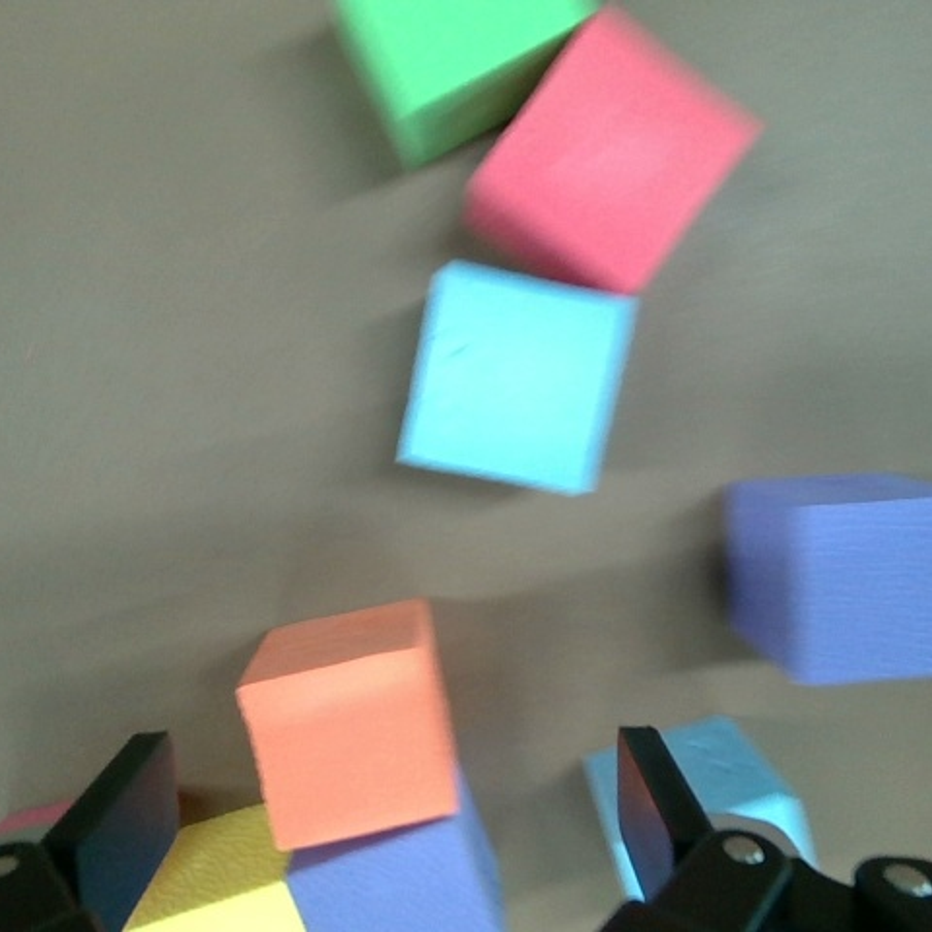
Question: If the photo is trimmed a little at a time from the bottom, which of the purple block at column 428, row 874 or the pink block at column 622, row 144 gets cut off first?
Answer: the purple block

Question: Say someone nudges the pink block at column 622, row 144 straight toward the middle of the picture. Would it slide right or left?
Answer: left

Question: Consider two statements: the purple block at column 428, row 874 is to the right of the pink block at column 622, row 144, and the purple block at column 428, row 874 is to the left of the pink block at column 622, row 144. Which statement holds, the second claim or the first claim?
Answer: the second claim

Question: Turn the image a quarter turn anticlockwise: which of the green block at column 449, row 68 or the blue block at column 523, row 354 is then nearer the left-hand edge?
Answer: the green block

